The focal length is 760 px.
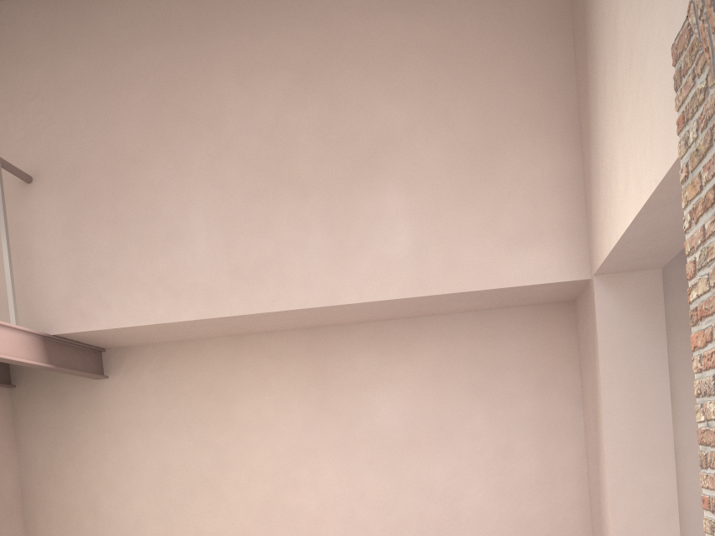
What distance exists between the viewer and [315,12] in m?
5.10

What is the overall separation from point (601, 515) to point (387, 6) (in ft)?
10.7

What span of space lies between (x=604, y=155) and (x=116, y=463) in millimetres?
3771

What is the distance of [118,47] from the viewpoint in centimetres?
523

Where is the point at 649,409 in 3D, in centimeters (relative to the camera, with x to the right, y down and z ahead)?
(167, 77, 422)

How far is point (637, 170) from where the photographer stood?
3.31 metres

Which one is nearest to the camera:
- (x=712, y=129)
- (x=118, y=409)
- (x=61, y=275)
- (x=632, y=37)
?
(x=712, y=129)

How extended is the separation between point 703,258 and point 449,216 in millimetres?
2390

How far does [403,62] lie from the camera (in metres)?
4.95

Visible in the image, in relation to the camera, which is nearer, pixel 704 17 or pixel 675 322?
pixel 704 17

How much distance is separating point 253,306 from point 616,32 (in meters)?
2.41

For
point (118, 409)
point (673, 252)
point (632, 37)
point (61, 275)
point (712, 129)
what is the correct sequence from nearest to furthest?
point (712, 129)
point (632, 37)
point (673, 252)
point (61, 275)
point (118, 409)

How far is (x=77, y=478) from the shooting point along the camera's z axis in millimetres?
5390

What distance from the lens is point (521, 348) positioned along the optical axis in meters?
5.15

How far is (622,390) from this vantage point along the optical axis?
4.26m

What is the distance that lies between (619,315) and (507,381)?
1.01 meters

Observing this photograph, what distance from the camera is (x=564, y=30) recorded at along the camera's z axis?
486 cm

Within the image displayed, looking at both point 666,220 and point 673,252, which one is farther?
point 673,252

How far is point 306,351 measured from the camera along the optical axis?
5357 mm

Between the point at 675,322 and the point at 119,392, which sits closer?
the point at 675,322

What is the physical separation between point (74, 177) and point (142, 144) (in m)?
0.47

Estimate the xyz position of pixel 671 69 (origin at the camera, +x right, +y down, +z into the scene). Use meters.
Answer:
(1.07, -0.65, 2.81)

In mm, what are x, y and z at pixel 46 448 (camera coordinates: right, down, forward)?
(-2239, 1271, 5472)
